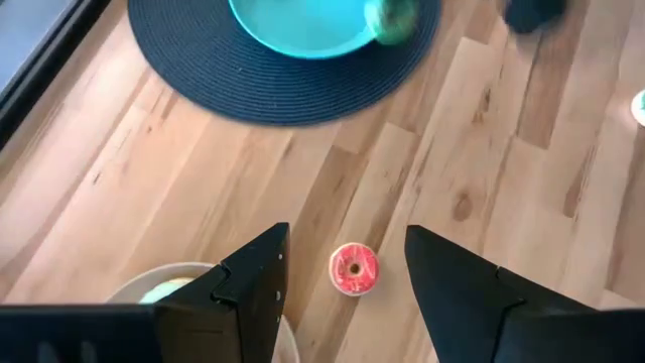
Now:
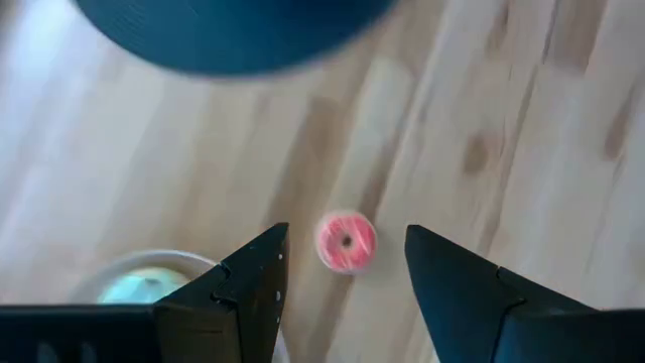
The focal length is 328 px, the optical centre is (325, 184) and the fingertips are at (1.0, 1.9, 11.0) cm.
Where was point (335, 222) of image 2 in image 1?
[346, 251]
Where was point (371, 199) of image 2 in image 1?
[376, 236]
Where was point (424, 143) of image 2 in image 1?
[421, 192]
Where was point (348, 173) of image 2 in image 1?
[358, 211]
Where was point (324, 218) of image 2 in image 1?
[336, 248]
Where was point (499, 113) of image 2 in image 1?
[481, 172]
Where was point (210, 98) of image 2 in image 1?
[246, 141]
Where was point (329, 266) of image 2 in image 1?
[339, 289]
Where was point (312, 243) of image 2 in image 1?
[326, 269]
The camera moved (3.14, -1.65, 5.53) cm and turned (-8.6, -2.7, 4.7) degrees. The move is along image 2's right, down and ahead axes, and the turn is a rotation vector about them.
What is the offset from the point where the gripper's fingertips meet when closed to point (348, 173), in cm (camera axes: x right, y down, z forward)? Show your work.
Same point in image 1: (358, 211)
Lens distortion: small
Without the rotation = (358, 211) rotated by (8.6, 2.7, -4.7) degrees = (374, 158)
Disparity in x = 374 − 348 = 26 px
Pixels from centre = 374 − 325 = 49 px
Depth = (focal length × move right − pixels from centre × move ahead) ÷ disparity = (328 × 3.14 − 49 × 5.53) ÷ 26 = (1029.92 − 270.97) ÷ 26 = 758.95 ÷ 26 = 29.2 cm
Right of the camera = (x − centre x) × depth ÷ focal length = (348 − 325) × 29.2 ÷ 328 = 2.0 cm
Down from the camera = (y − centre y) × depth ÷ focal length = (173 − 184) × 29.2 ÷ 328 = -1.0 cm
From the fingertips = (right, down, depth) − fingertips = (2.0, -1.0, 29.2) − (1.0, 1.9, 11.0) = (1.0, -2.9, 18.2) cm
Would closing now pinch that exact spot? no
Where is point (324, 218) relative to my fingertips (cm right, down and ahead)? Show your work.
Same point in image 1: (336, 248)
Lens distortion: small
Without the rotation = (336, 248) rotated by (8.6, 2.7, -4.7) degrees = (354, 196)
Disparity in x = 354 − 324 = 30 px
Pixels from centre = 354 − 325 = 29 px
Depth = (focal length × move right − pixels from centre × move ahead) ÷ disparity = (328 × 3.14 − 29 × 5.53) ÷ 30 = (1029.92 − 160.37) ÷ 30 = 869.55 ÷ 30 = 29.0 cm
Right of the camera = (x − centre x) × depth ÷ focal length = (324 − 325) × 29.0 ÷ 328 = -0.1 cm
Down from the camera = (y − centre y) × depth ÷ focal length = (218 − 184) × 29.0 ÷ 328 = 3.0 cm
From the fingertips = (right, down, depth) − fingertips = (-0.1, 3.0, 29.0) − (1.0, 1.9, 11.0) = (-1.1, 1.1, 18.0) cm
Would closing now pinch that exact spot? no
